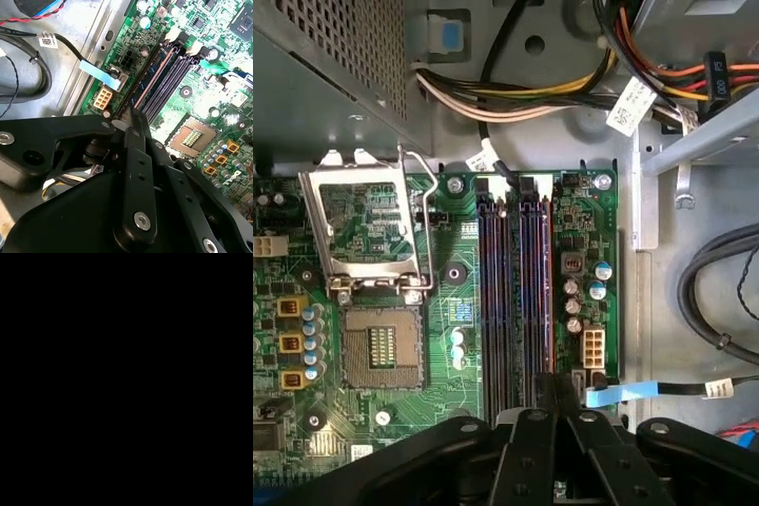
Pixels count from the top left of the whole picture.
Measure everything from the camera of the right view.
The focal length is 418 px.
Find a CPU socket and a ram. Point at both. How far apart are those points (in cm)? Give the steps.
CPU socket: at (382, 349), depth ≈ 21.0 cm
Ram: at (546, 286), depth ≈ 19.6 cm
Offset in the image plane ≈ 8.9 cm
Depth offset = 21.0 − 19.6 = 1.4 cm
Distance = √(offset in the image plane² + depth offset²) = √(8.9² + 1.4²) = 9.0 cm
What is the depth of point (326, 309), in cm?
21.0
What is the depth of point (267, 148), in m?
0.18
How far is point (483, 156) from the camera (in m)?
0.21
